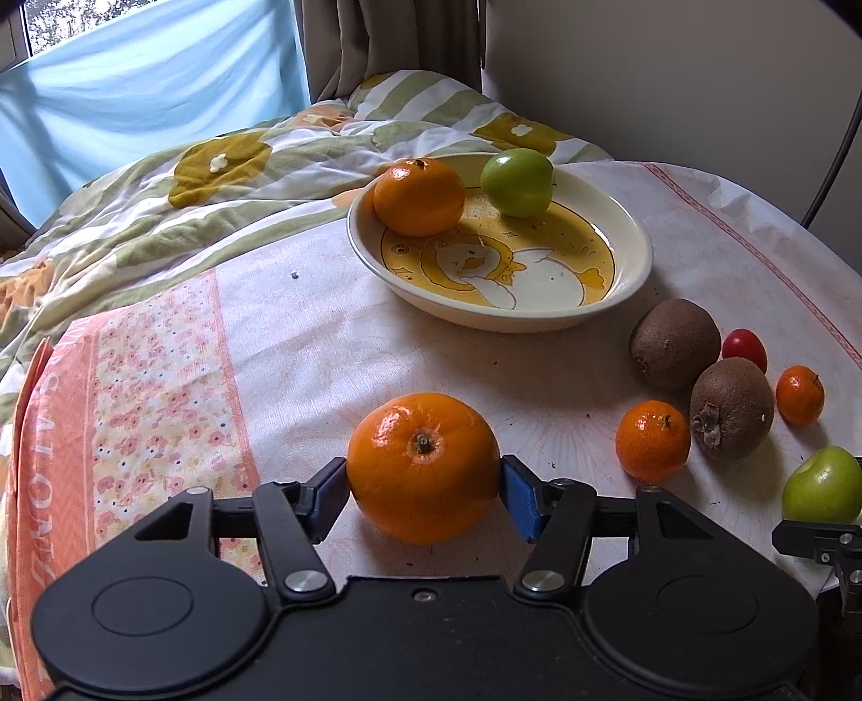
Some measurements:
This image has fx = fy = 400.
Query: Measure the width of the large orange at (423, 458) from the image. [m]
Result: I'd put it at 0.053m.
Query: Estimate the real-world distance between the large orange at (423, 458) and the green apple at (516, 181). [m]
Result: Close to 0.213m.
